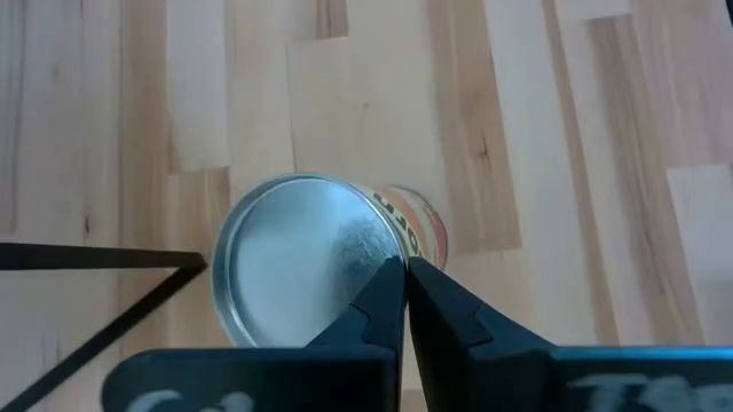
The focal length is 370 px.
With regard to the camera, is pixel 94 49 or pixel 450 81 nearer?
pixel 450 81

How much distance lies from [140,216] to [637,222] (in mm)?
302

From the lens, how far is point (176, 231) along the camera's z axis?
237mm

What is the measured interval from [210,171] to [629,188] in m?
0.253

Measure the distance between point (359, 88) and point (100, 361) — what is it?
239 mm

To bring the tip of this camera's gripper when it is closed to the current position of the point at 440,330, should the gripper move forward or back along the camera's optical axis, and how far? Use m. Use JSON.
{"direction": "back", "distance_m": 0.036}

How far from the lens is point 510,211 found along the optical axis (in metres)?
0.214

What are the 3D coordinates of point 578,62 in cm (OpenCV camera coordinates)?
(12.5, -8.8, 22.0)

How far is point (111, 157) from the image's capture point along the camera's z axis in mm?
249

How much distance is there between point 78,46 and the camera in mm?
263

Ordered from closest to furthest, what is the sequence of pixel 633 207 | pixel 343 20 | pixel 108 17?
pixel 633 207, pixel 343 20, pixel 108 17

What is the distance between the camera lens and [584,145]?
8.41 inches

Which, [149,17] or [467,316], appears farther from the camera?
[149,17]

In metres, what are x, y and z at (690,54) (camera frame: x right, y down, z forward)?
(0.185, -0.090, 0.212)

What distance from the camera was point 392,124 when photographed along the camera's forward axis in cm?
22.9

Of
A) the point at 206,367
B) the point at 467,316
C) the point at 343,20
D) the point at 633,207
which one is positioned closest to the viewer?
the point at 206,367

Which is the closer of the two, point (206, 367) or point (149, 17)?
point (206, 367)

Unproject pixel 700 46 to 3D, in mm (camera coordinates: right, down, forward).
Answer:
(191, -94, 212)

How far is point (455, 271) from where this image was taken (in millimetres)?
214

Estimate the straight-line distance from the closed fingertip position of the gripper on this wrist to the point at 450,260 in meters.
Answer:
0.112

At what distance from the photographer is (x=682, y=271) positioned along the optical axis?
199 mm

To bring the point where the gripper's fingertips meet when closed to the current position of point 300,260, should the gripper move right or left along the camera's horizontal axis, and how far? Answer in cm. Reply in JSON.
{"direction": "left", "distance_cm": 3.2}

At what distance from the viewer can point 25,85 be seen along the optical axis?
0.264 metres

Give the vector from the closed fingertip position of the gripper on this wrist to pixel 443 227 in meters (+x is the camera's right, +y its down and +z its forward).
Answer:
(0.033, -0.009, 0.106)

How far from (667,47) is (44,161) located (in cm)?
40.7

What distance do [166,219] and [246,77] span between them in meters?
0.107

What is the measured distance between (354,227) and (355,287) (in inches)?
0.73
